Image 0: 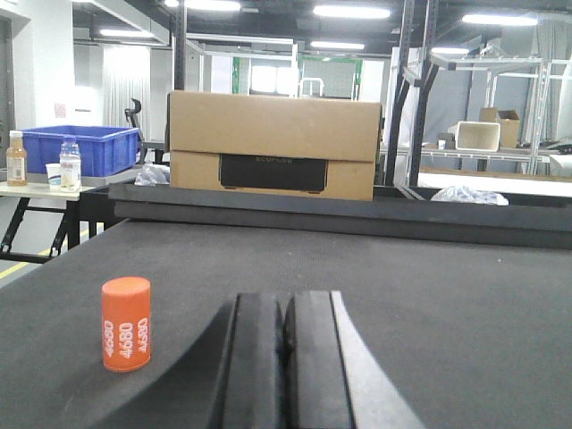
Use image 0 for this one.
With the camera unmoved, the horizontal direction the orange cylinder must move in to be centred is right.
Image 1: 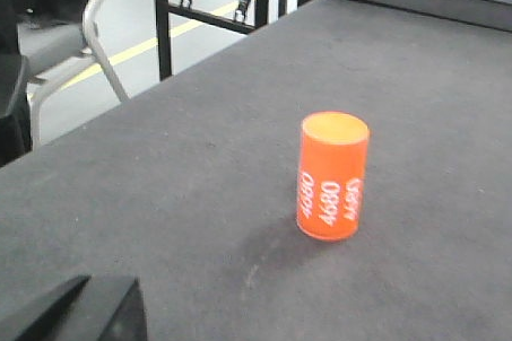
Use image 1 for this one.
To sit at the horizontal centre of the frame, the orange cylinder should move left.
